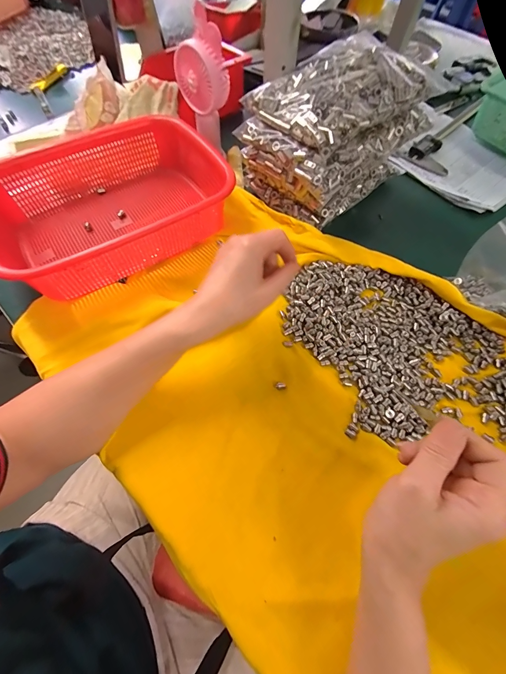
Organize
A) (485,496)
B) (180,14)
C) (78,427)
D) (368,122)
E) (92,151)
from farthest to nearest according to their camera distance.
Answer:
(180,14)
(92,151)
(368,122)
(78,427)
(485,496)

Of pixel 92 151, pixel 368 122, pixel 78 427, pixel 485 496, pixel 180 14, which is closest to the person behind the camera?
pixel 485 496

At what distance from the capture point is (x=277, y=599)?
0.222m

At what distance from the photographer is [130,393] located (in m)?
0.246

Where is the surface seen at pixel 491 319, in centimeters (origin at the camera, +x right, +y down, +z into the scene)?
(28.1, -2.0, 33.2)

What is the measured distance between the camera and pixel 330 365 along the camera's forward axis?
0.317m

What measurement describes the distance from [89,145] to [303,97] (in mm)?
285

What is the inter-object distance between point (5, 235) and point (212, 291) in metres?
0.349

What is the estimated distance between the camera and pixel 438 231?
47.7cm

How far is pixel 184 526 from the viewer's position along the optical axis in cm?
23.9

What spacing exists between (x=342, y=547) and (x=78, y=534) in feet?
1.158

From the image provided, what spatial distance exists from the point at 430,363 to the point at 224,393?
0.235 metres

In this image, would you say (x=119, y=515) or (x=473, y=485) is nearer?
(x=473, y=485)

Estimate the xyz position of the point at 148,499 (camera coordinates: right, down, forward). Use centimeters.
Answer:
(-9.3, 14.4, 25.0)

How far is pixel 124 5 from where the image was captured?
0.419m

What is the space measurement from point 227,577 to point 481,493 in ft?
0.638

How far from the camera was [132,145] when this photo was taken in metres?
0.407

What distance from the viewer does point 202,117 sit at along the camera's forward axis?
41.4cm

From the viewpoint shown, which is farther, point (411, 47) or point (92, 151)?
point (411, 47)

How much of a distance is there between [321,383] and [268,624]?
0.662 ft

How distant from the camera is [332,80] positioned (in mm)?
322

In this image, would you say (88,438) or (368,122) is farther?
(368,122)

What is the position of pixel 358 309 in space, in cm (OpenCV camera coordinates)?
(13.1, -3.3, 34.9)
